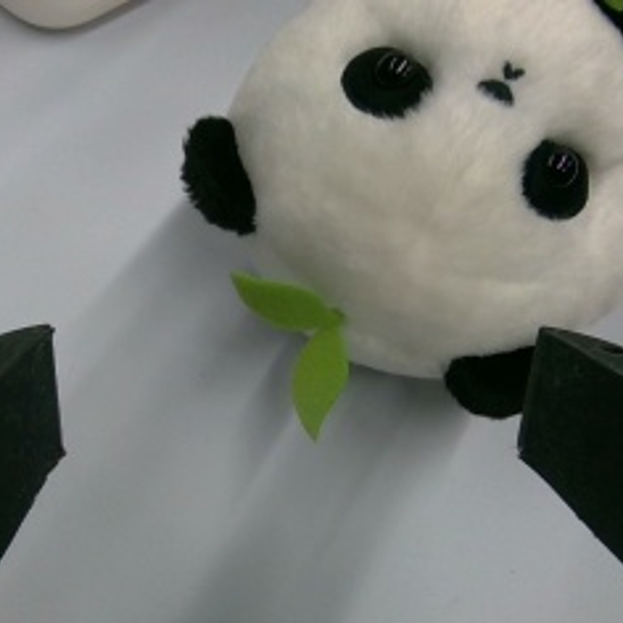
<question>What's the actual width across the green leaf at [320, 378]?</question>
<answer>0.7 inches</answer>
